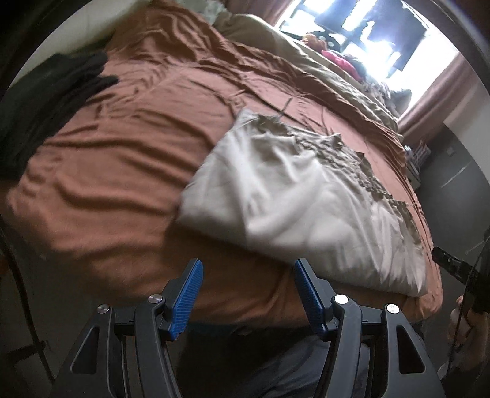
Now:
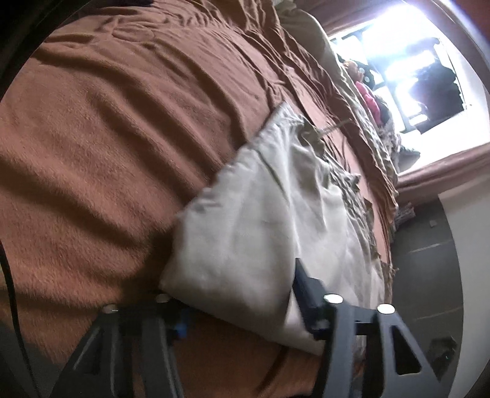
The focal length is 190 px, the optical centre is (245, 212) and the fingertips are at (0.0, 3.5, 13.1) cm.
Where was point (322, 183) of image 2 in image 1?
[290, 152]
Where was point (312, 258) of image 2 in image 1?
[279, 200]
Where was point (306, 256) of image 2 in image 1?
[274, 200]
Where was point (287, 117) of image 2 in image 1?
[244, 119]
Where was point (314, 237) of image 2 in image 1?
[282, 188]
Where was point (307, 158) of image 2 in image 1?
[263, 140]
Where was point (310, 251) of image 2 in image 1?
[277, 197]
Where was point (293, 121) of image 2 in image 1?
[246, 120]
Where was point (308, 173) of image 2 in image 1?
[268, 150]
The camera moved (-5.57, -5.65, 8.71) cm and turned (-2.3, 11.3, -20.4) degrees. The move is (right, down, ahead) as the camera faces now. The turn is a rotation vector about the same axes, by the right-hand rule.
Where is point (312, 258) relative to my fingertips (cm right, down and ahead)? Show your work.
Match in image 1: (279, 200)
Lens distortion: small
Corrected for the turn = (279, 200) rotated by (2.3, -11.3, 20.4) degrees = (245, 199)
Disparity in x = 245 - 312 = -67 px
Pixels from centre = 245 - 245 = 0 px
Depth = (focal length × move right - pixels from centre × move ahead) / disparity = (190 × (-5.57) - 0 × 8.71) / (-67) = (-1058.3 - 0) / (-67) = -1058.3 / (-67) = 15.8 cm
Right of the camera ≈ 6.0 cm
Down from the camera ≈ 4.1 cm
Offset = (right, down, depth) - fingertips = (6.0, 4.1, 15.8) - (0.0, 3.5, 13.1) = (6.0, 0.6, 2.7) cm
Would the fingertips close on that exact spot? no
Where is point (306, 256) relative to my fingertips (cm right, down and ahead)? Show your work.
Match in image 1: (274, 200)
Lens distortion: small
Corrected for the turn = (274, 200) rotated by (2.3, -11.3, 20.4) degrees = (241, 197)
Disparity in x = 241 - 306 = -65 px
Pixels from centre = 241 - 245 = -4 px
Depth = (focal length × move right - pixels from centre × move ahead) / disparity = (190 × (-5.57) - (-4) × 8.71) / (-65) = (-1058.3 - (-34.84)) / (-65) = -1023.46 / (-65) = 15.7 cm
Right of the camera ≈ 5.4 cm
Down from the camera ≈ 3.8 cm
Offset = (right, down, depth) - fingertips = (5.4, 3.8, 15.7) - (0.0, 3.5, 13.1) = (5.4, 0.3, 2.6) cm
Would the fingertips close on that exact spot? no
